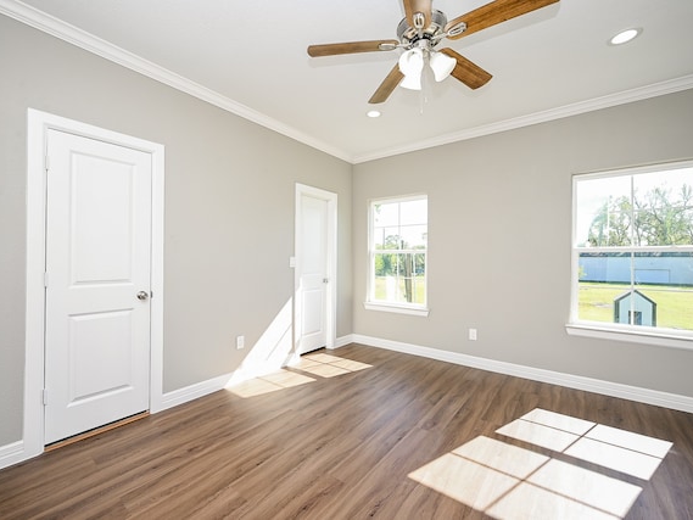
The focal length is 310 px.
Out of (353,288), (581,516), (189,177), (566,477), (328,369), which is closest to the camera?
(581,516)

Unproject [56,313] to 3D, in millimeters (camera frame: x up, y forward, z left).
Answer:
(-356, 2025, 1933)

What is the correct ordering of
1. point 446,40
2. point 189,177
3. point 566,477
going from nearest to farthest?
point 566,477
point 446,40
point 189,177

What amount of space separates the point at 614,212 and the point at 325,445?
11.0ft

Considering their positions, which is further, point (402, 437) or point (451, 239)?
point (451, 239)

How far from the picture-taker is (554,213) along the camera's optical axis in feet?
10.9

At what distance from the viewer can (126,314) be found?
236cm

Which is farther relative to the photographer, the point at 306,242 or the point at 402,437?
the point at 306,242

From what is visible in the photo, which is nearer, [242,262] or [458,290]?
[242,262]

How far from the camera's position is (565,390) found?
10.3 ft

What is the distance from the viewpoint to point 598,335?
3.06 m

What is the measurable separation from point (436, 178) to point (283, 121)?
201 centimetres

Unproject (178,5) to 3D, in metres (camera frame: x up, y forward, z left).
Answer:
(1.55, 1.88, 1.03)

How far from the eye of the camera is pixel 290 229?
12.3ft

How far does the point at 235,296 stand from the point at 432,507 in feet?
7.69

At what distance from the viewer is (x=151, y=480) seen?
1764 millimetres

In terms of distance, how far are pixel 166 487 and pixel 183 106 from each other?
9.28 ft

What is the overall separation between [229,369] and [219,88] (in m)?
2.65

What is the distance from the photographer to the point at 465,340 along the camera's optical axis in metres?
3.83

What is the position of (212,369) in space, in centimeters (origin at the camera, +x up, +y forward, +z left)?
(-104, 293, 127)

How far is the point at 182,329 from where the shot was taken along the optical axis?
8.84ft

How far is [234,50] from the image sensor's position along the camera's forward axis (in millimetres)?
2305

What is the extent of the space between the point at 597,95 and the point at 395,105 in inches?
72.7
